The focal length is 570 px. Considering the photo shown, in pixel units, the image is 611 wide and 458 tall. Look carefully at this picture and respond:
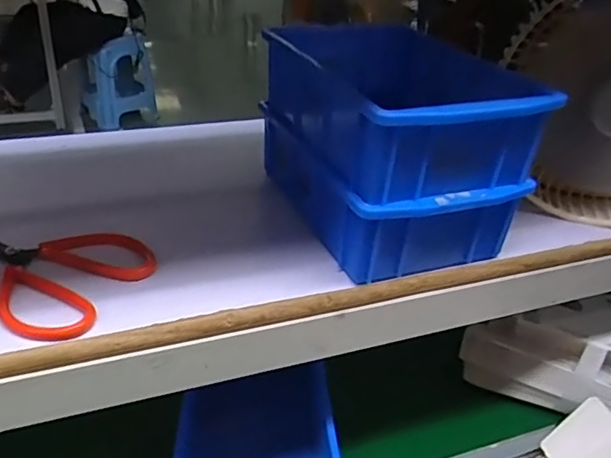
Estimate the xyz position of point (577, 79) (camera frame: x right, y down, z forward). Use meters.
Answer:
(0.199, -0.110, 0.426)

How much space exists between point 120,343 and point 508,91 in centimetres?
30.0

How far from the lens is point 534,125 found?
1.153 ft

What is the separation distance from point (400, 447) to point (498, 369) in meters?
0.156

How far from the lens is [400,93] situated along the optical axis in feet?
1.564

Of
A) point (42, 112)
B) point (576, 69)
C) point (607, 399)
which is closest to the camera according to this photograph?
point (576, 69)

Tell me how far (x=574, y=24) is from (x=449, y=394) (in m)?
0.401

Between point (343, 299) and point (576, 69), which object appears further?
point (576, 69)

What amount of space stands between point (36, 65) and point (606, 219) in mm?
2682

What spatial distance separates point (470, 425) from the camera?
0.639m

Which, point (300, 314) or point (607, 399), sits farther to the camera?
point (607, 399)

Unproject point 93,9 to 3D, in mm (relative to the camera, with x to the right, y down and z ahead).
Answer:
(-945, -979, 2502)

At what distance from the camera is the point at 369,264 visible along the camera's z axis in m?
0.371

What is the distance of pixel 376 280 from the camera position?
381 millimetres

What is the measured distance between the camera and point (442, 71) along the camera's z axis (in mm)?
448

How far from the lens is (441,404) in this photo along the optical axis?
25.48 inches

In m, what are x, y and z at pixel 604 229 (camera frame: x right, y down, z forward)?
(0.238, 0.000, 0.466)

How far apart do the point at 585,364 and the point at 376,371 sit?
0.219 m

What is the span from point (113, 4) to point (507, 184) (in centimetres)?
257.4

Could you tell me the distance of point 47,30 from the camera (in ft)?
7.775

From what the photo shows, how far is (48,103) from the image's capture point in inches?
102.57

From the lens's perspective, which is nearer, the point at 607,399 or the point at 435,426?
the point at 607,399

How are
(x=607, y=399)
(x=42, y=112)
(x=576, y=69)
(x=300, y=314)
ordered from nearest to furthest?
(x=300, y=314) → (x=576, y=69) → (x=607, y=399) → (x=42, y=112)
